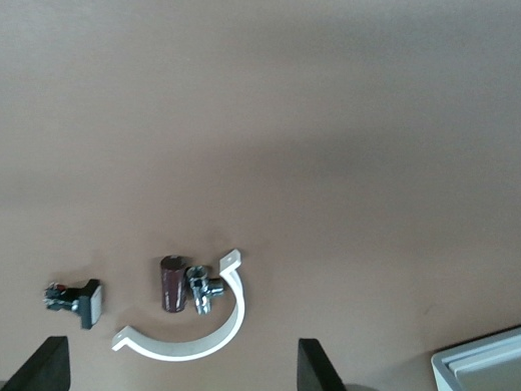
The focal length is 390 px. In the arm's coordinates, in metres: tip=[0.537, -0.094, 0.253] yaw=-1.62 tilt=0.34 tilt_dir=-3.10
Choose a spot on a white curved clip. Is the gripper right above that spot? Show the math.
White curved clip: at (156, 349)
Going straight down, the gripper lands at: (188, 169)
Gap right in the image ≈ -0.048 m
Gap up in the image ≈ -0.236 m
Image right, in the arm's axes = (cos(yaw), sin(yaw)) = (cos(-1.62), sin(-1.62)) = (-0.049, -0.999)
Image up, in the arm's axes = (-sin(yaw), cos(yaw)) = (0.999, -0.049)
Move = gap right × image right + gap up × image up = -0.048 × (-0.049, -0.999) + (-0.236) × (0.999, -0.049) = (-0.233, 0.060) m
Target = tip + move = (0.537, -0.094) + (-0.233, 0.060) = (0.304, -0.034) m
Length of the move = √((-0.233)² + 0.060²) = 0.241 m
Lined up (within 0.02 m)? 0.241 ≥ 0.02, so no
